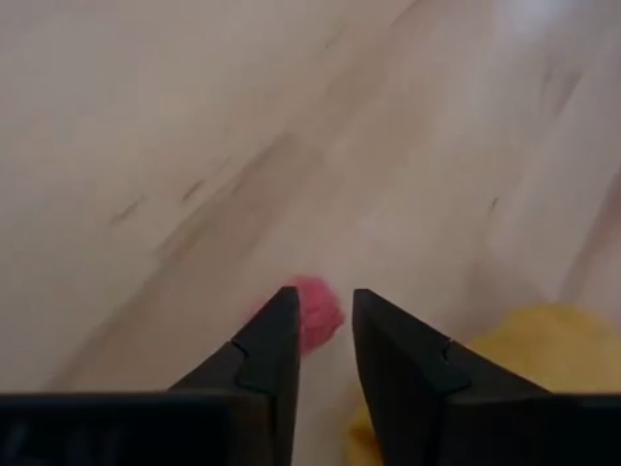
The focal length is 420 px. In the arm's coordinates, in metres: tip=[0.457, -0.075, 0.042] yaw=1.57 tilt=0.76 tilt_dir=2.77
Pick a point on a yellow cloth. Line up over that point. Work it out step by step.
Yellow cloth: pixel (551, 344)
Where the gripper would land: (278, 332)
Gap right in the image: about 0.082 m
Gap up in the image: about -0.006 m
Image right, in the arm's axes = (cos(yaw), sin(yaw)) = (cos(1.57), sin(1.57)) = (0.001, 1.000)
Image up, in the arm's axes = (-sin(yaw), cos(yaw)) = (-1.000, 0.001)
Move = gap right * image right + gap up * image up = 0.082 * (0.001, 1.000) + (-0.006) * (-1.000, 0.001) = (0.006, 0.082) m
Goal = tip + move = (0.457, -0.075) + (0.006, 0.082) = (0.463, 0.007) m
Distance to move = sqrt(0.006^2 + 0.082^2) = 0.082 m
Lined up before the move (within 0.02 m)? 0.082 >= 0.02, so no
